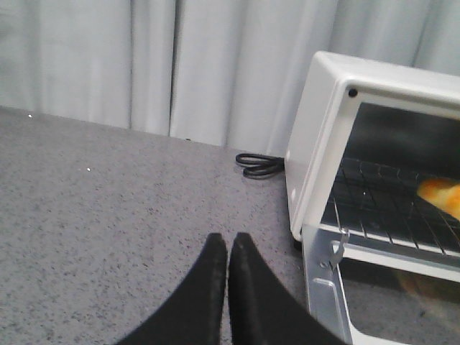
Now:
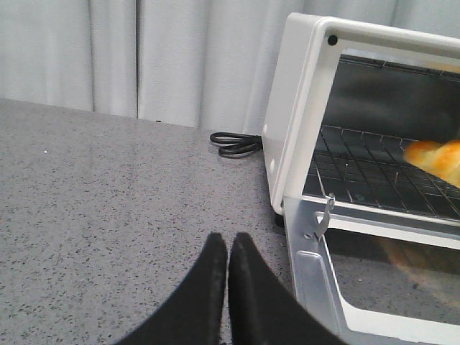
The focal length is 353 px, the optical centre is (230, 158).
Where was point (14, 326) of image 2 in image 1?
[69, 331]
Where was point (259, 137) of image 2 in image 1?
[282, 160]
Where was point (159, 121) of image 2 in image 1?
[189, 140]
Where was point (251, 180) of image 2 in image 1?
[273, 202]
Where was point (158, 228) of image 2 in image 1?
[187, 247]
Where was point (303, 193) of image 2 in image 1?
[321, 222]
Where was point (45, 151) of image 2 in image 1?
[88, 168]
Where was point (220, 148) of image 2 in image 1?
[244, 169]
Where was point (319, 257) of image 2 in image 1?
[332, 285]
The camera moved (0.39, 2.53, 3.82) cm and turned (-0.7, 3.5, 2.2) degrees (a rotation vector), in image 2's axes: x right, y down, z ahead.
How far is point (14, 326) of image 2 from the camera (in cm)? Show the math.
Match in image 1: (69, 331)
Lens distortion: small
With the camera's turn undone = (69, 331) rotated by (0.7, -3.5, -2.2) degrees = (50, 337)
Parallax in x = 50 - 14 = 36 px
Pixels from centre = 50 - 230 = -180 px
Depth = (focal length * move right - pixels from centre * move ahead) / parallax = (353 * 0.39 - (-180) * 3.82) / 36 = (137.67 - (-687.6)) / 36 = 825.27 / 36 = 22.9 cm
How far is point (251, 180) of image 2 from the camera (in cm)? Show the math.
Match in image 1: (273, 202)
Lens distortion: small
With the camera's turn undone = (273, 202) rotated by (0.7, -3.5, -2.2) degrees = (253, 196)
Parallax in y = 196 - 180 = 16 px
Pixels from centre = 196 - 158 = 38 px
Depth = (focal length * move down - pixels from centre * move ahead) / parallax = (353 * 2.53 - 38 * 3.82) / 16 = (893.09 - 145.16) / 16 = 747.93 / 16 = 46.7 cm
